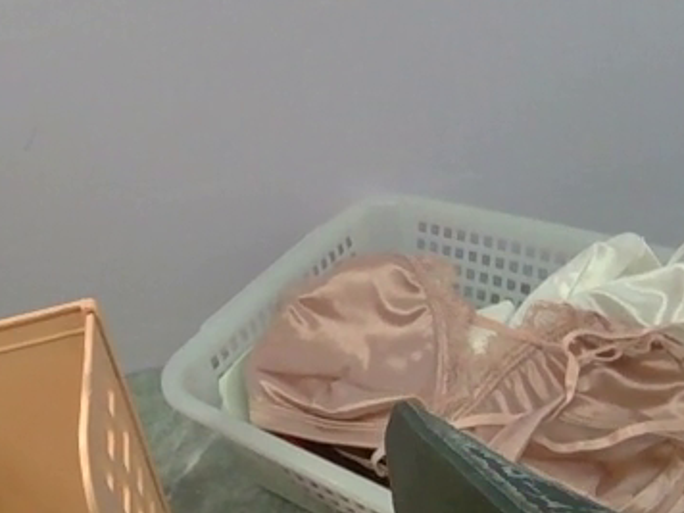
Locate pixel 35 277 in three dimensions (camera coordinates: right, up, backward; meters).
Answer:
(-0.242, -0.016, -0.628)

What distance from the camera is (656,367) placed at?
1.597 ft

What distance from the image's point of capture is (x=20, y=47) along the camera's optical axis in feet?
1.779

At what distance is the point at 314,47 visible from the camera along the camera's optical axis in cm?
59.1

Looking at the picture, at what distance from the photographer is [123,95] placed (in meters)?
0.575

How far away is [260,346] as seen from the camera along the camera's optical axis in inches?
21.74

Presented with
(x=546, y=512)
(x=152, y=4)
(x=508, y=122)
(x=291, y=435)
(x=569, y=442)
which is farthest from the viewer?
(x=508, y=122)

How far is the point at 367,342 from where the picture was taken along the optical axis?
0.532 metres

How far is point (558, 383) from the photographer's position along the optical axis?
0.471 metres

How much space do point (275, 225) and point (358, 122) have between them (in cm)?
10.1

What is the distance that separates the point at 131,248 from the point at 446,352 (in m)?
0.269

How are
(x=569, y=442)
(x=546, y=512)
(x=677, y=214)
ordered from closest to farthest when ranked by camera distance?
(x=546, y=512) → (x=569, y=442) → (x=677, y=214)

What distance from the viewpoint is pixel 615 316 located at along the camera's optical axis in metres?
0.522

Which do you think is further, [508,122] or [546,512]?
[508,122]

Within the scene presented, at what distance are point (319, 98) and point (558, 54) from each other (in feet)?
0.562

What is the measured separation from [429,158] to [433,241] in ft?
0.210

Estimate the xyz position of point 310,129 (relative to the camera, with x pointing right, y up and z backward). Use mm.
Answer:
(-26, 92, -621)

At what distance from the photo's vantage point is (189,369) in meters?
0.523

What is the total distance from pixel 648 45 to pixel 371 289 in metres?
0.275

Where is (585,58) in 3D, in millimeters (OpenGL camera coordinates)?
(168, 139, -641)

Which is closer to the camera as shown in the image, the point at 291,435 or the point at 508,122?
the point at 291,435

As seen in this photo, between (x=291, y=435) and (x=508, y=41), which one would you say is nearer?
(x=291, y=435)

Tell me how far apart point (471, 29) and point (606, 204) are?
193mm
